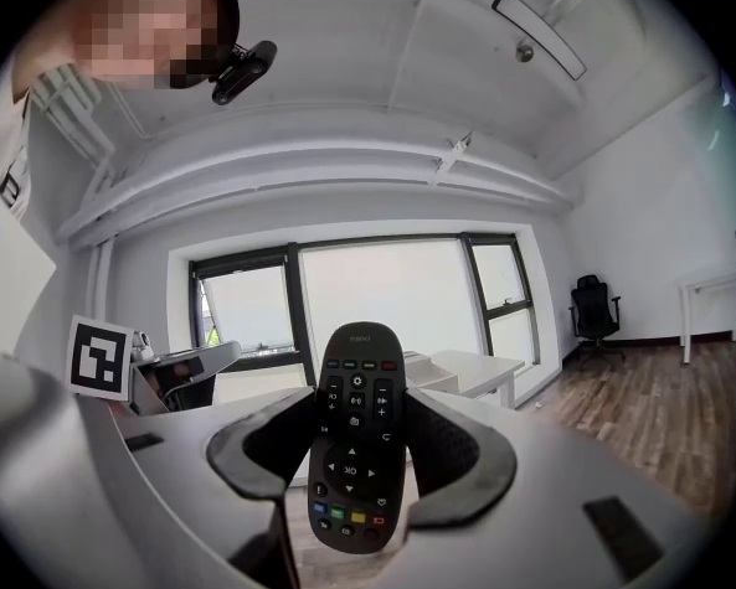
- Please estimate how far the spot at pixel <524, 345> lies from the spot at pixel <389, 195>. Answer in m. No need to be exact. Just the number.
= 2.3
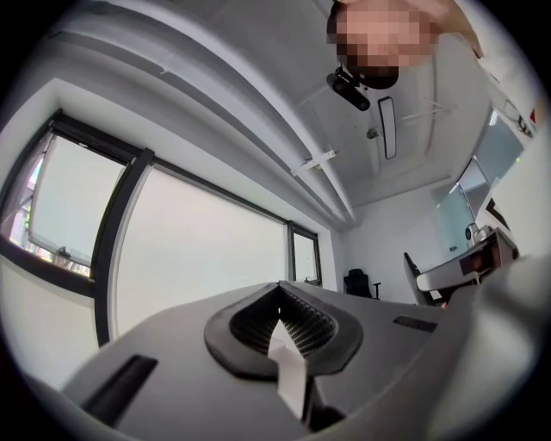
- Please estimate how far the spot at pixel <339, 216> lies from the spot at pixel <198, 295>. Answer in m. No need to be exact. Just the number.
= 2.3
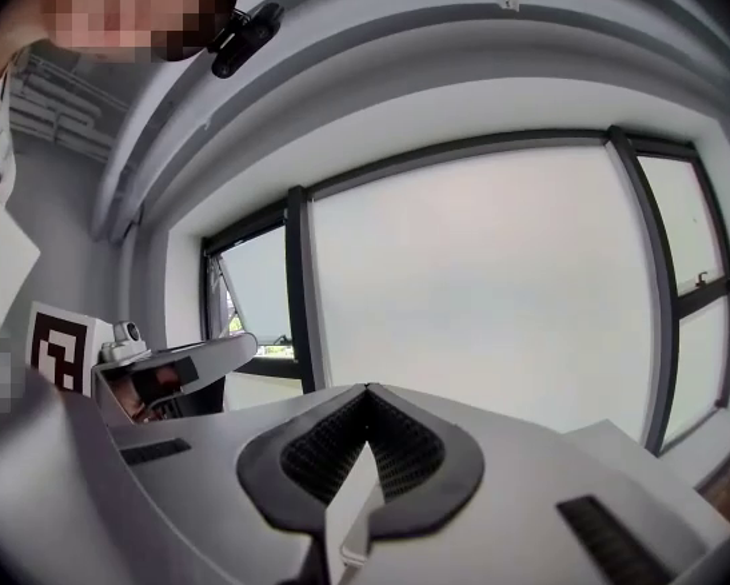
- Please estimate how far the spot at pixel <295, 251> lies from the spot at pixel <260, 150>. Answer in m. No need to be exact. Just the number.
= 0.5
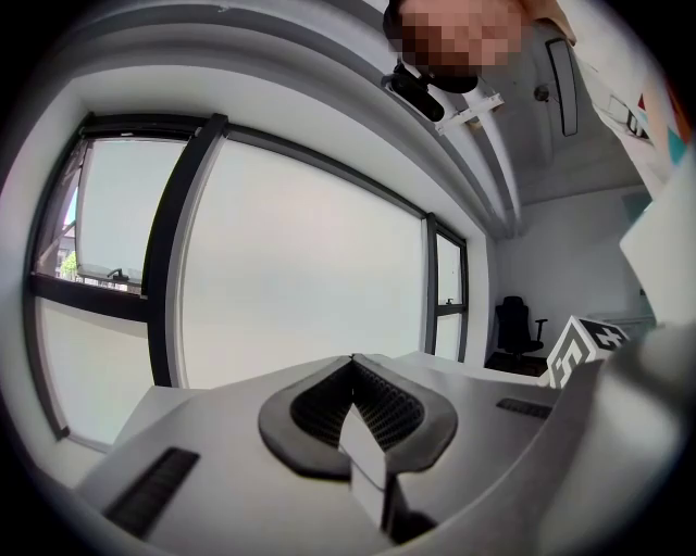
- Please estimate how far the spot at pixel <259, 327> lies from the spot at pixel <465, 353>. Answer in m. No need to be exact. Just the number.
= 2.2
